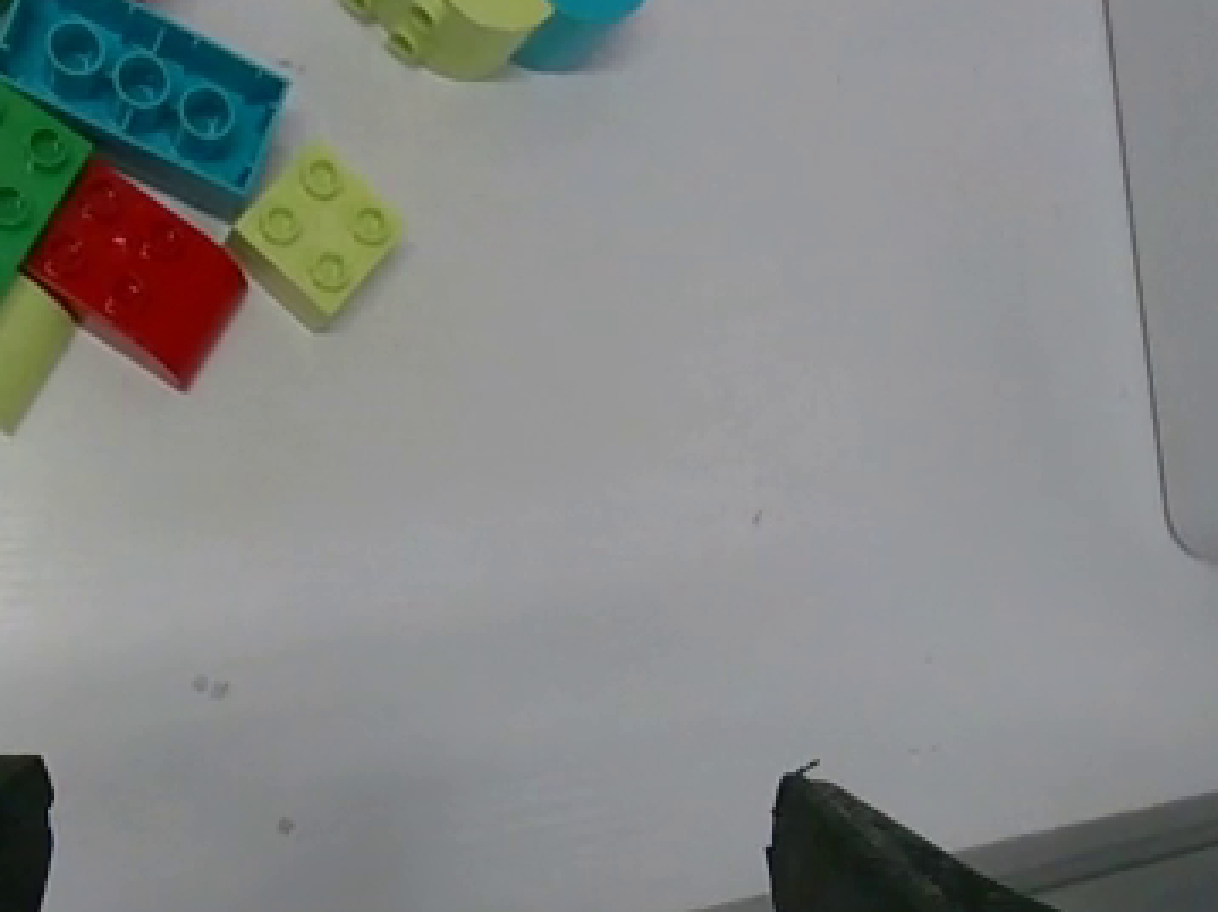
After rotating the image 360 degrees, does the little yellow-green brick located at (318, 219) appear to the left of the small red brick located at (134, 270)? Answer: no
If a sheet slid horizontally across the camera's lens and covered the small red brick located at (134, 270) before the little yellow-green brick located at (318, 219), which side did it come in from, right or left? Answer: left
